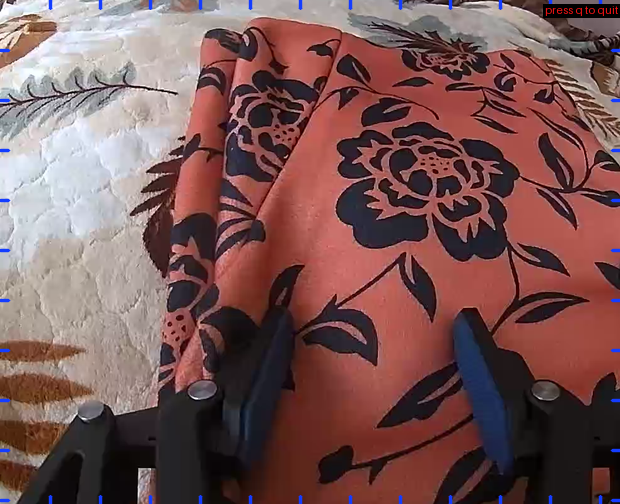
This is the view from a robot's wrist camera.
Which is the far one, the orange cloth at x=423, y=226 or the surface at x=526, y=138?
the surface at x=526, y=138

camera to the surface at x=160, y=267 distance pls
~6.0 inches

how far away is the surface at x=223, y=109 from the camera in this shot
~6.2 inches

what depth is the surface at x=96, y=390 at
~4.7 inches

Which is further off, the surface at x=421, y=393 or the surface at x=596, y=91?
the surface at x=596, y=91

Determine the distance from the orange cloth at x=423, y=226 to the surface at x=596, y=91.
~16.6 inches

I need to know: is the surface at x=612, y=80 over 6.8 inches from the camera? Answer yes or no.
yes

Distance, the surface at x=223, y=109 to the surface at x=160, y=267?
~2.8 inches

